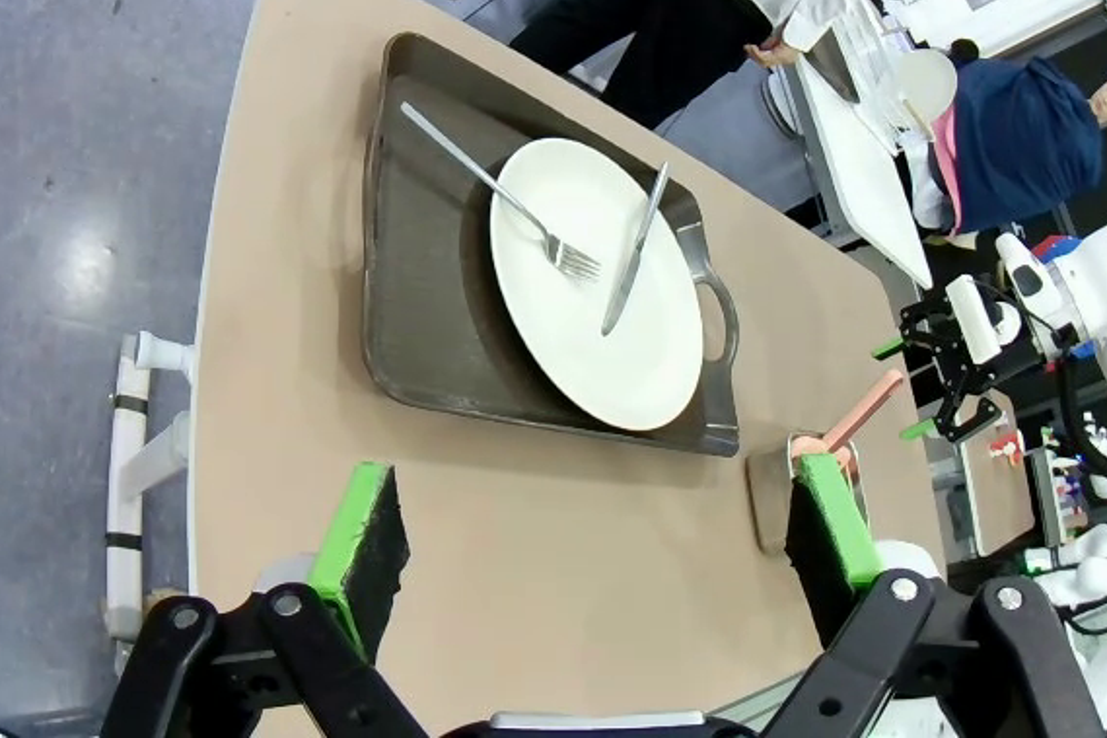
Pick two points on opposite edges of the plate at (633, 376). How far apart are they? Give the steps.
Physical size: about 25.2 cm
Edge pixels: (527, 144), (666, 423)
Apparent size = sqrt((666 - 527)^2 + (423 - 144)^2) = 312 px
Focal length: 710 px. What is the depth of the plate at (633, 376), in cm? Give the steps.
Distance from the camera = focal length * physical size / apparent size = 710 * 25.2 / 312 = 57.3 cm
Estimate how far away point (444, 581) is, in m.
0.392
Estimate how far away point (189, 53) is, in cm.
125.0
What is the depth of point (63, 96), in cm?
101.3
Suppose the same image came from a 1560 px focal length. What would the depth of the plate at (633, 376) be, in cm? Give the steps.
Distance from the camera = focal length * physical size / apparent size = 1560 * 25.2 / 312 = 126.0 cm
